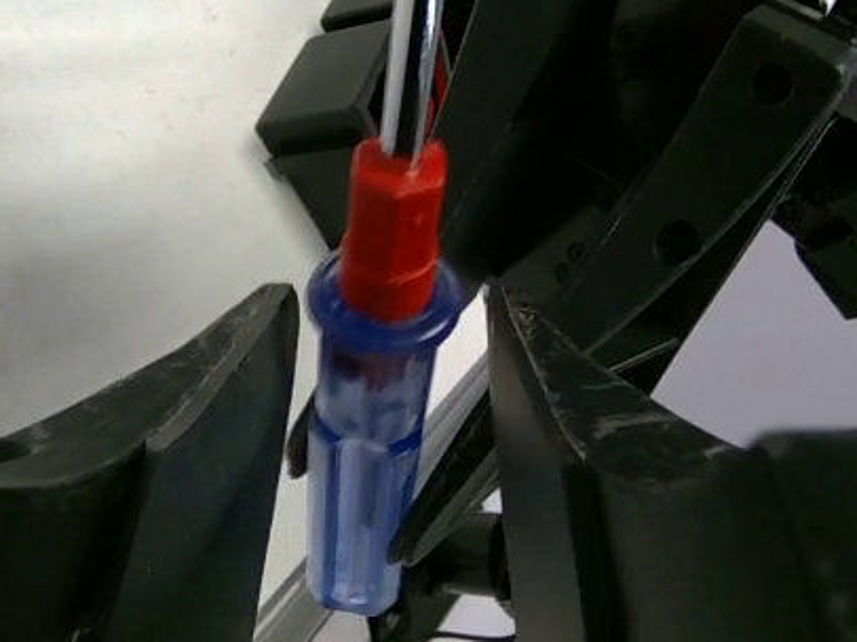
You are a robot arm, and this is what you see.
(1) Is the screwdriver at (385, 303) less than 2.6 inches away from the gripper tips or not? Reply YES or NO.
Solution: YES
